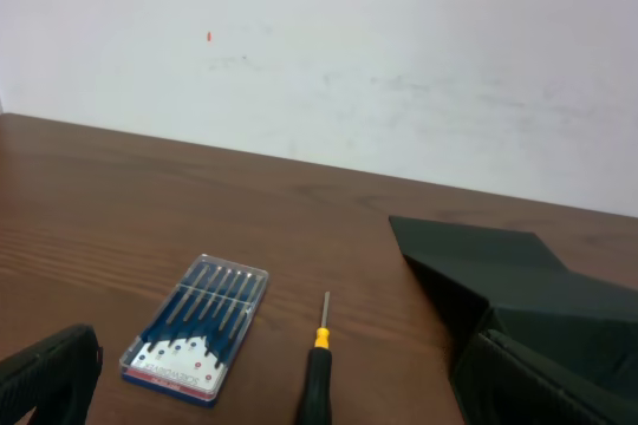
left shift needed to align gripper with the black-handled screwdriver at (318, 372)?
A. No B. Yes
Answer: A
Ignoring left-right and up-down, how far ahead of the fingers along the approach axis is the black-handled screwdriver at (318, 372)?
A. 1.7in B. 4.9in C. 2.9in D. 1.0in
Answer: B
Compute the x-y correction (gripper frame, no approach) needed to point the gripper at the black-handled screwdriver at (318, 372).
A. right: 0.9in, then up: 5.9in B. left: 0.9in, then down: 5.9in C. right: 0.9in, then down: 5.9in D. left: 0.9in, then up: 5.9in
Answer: C
